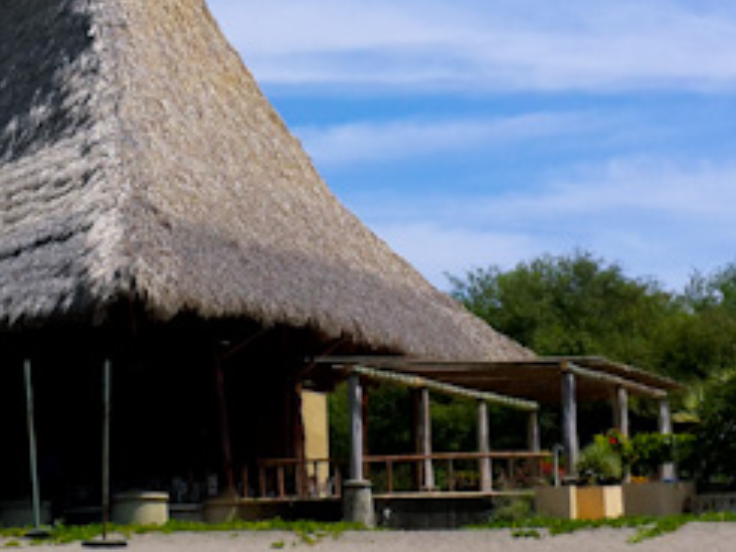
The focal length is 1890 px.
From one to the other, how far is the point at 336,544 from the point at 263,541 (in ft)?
2.22

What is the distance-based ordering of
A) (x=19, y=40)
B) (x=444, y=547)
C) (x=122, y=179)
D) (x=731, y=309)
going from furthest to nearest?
(x=731, y=309), (x=19, y=40), (x=122, y=179), (x=444, y=547)

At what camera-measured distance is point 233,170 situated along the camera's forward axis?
81.4ft

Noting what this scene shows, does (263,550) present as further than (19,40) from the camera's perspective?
No

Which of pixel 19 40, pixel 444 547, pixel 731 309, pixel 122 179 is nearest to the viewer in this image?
pixel 444 547

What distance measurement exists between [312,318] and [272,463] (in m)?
1.79

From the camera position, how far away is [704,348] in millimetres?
39315

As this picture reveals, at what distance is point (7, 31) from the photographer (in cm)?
2911

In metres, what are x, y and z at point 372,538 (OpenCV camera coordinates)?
(0.02, 2.01, 14.72)

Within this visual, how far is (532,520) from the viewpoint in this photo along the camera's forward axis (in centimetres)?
1641

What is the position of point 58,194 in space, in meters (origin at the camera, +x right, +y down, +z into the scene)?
(-3.70, -0.97, 22.45)

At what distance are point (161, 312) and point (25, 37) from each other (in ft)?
31.9

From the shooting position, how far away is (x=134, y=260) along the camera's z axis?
19641 millimetres

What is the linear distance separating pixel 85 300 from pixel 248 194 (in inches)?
211

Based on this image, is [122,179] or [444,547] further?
[122,179]

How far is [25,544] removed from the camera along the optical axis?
14433 millimetres

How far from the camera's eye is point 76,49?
25788mm

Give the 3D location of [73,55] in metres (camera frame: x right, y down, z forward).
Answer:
(-4.05, -3.03, 25.71)

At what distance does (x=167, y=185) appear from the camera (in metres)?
22.4

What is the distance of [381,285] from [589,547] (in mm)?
12358

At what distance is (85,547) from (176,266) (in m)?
6.78

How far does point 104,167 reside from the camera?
2231 centimetres
